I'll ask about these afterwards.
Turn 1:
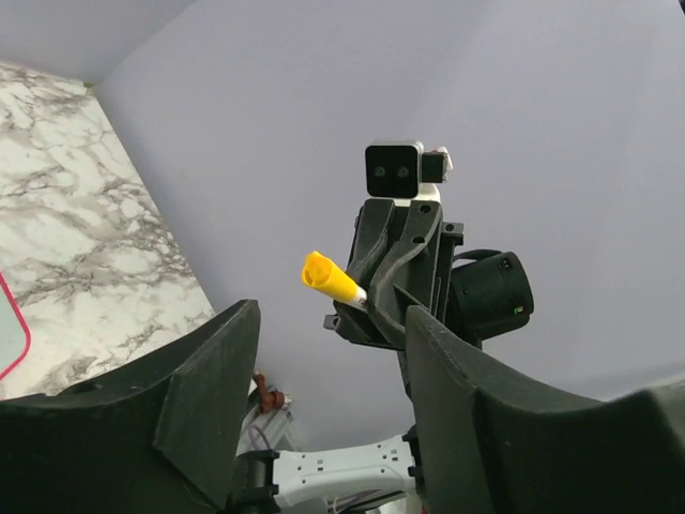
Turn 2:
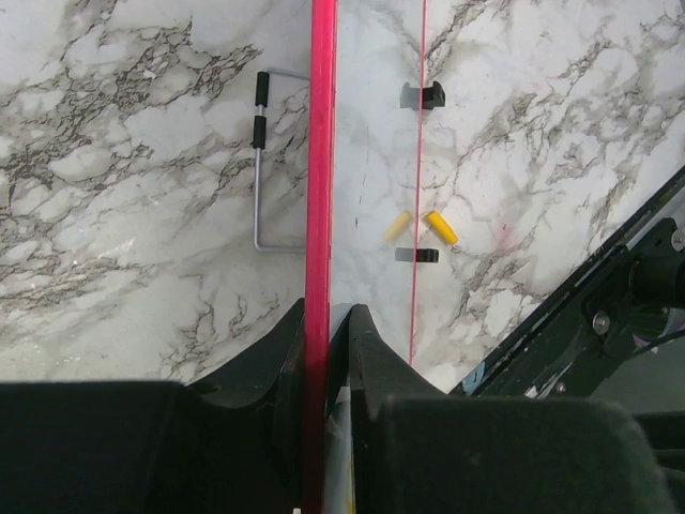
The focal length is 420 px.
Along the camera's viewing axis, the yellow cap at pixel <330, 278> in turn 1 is 0.148 m out.
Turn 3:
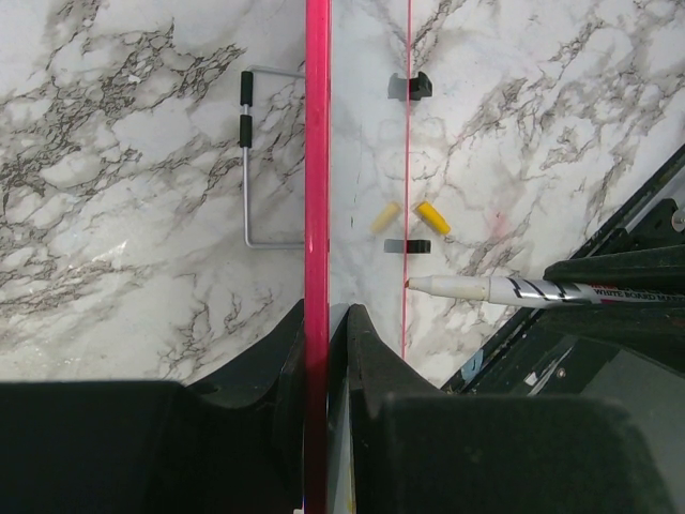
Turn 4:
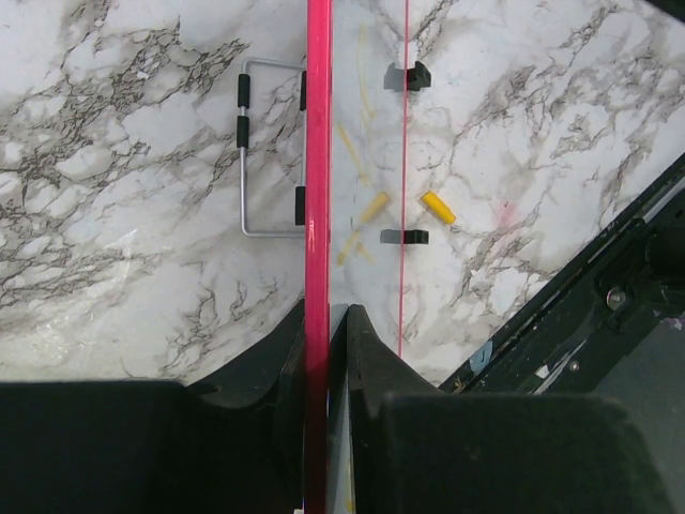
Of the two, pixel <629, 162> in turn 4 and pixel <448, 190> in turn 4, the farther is pixel <629, 162> in turn 4.
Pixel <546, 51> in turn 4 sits 0.459 m from the camera.
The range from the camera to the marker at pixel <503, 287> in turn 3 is 0.148 m.
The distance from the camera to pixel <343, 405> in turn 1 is 0.896 m.
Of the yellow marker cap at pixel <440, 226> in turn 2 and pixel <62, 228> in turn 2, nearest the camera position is pixel <62, 228> in turn 2.
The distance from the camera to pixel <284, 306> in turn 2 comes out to 0.368 m.
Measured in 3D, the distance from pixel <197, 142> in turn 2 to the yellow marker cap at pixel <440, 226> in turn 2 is 0.236 m.
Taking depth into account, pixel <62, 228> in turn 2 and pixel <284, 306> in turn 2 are 0.177 m apart.
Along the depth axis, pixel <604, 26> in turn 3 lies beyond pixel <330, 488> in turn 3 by 0.394 m.
